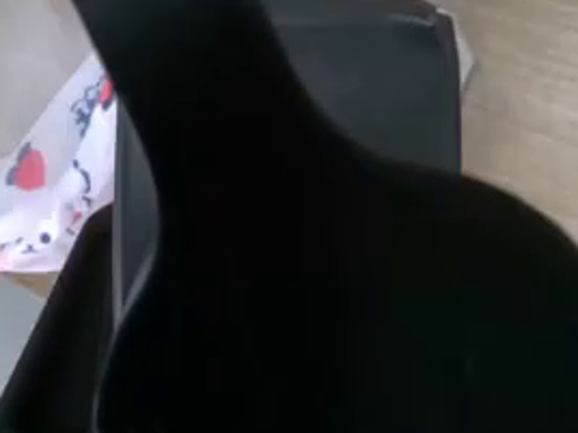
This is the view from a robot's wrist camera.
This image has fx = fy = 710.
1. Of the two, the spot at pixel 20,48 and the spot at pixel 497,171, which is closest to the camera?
The spot at pixel 497,171, it seems.
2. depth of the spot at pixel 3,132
It's about 41.8 centimetres away.
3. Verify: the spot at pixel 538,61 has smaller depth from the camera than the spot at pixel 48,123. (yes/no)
yes
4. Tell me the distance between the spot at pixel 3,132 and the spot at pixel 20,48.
Straight line: 5.3 centimetres.
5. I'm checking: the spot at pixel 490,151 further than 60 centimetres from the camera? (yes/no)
no
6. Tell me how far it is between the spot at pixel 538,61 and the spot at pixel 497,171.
My estimate is 5.2 centimetres.
